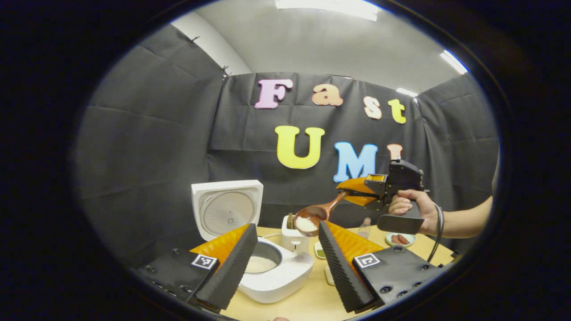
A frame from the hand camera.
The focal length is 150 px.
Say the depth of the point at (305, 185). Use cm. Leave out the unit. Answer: 103.0
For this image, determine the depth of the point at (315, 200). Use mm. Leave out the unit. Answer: 1024
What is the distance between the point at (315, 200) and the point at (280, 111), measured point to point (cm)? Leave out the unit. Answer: 82.7
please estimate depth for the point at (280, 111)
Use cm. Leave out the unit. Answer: 106.2
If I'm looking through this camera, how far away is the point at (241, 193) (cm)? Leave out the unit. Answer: 46.1
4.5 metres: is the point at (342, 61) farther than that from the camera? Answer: No
